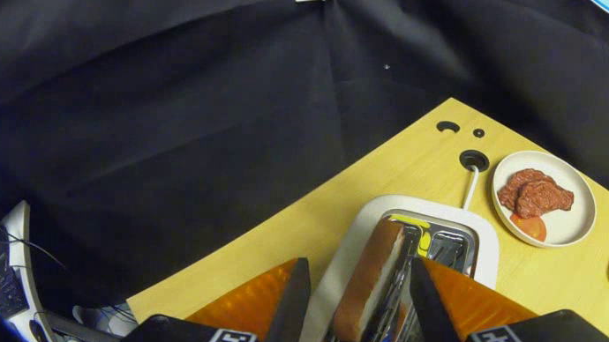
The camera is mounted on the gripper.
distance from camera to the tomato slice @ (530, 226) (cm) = 32.9
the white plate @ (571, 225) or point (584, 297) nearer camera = point (584, 297)
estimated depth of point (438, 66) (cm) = 60.2
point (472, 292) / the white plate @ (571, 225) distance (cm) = 40.9
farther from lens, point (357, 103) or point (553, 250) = point (357, 103)
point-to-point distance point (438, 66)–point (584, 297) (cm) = 64.8
